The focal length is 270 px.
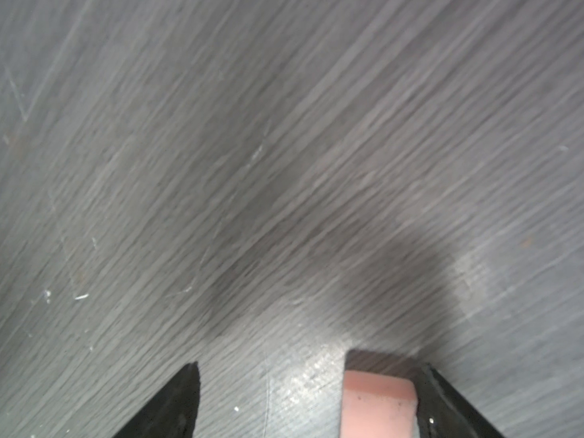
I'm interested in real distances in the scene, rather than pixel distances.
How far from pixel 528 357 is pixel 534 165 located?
0.06 metres

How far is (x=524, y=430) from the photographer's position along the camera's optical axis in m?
0.08

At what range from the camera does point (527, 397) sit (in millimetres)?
80

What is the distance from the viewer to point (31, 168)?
115 mm

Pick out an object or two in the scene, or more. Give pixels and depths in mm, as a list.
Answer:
- pink eraser [376,416]: 87 mm

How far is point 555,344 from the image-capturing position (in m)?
0.07

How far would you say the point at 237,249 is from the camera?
98 millimetres

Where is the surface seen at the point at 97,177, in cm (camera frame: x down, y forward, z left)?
(-1.5, 10.7, 7.2)

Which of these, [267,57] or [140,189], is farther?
[140,189]

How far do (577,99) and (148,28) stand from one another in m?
0.12

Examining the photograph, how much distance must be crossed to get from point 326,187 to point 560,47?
0.07 meters

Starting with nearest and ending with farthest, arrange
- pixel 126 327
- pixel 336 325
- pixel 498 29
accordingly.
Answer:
1. pixel 498 29
2. pixel 336 325
3. pixel 126 327

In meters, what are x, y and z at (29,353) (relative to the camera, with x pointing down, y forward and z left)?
(0.061, 0.140, 0.126)

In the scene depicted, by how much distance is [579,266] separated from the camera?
0.07 meters

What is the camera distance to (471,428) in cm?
6.0

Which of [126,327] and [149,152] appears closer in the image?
[149,152]

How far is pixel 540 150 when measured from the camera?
6.7 cm
